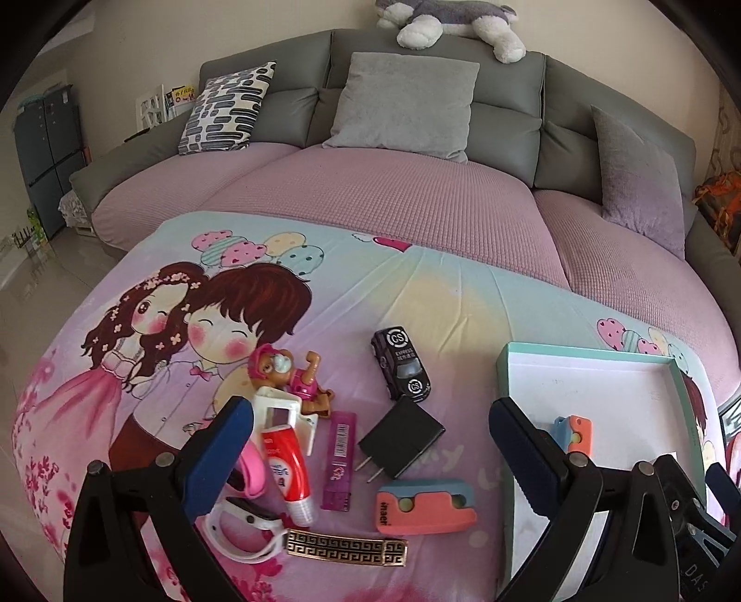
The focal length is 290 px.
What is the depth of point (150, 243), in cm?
37.9
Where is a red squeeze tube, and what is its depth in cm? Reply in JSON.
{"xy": [285, 467], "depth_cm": 16.0}
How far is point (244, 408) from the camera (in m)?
0.099
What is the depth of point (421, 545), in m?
0.152
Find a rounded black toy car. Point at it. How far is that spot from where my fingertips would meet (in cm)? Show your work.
Where the fingertips would meet: pixel (368, 393), depth: about 13.1 cm
Rounded black toy car: pixel (399, 362), depth: about 22.5 cm
Ahead = object depth - fingertip depth = 22.5 - 13.1 = 9.4 cm
Right of the fingertips: about 2.5 cm
Down from the fingertips: about 0.0 cm
Total distance = sqrt(ahead^2 + right^2 + down^2) = sqrt(9.4^2 + 2.5^2 + 0.0^2) = 9.7 cm
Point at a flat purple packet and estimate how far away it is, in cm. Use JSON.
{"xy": [341, 463], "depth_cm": 18.6}
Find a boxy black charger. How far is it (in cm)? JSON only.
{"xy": [399, 438], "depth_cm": 18.6}
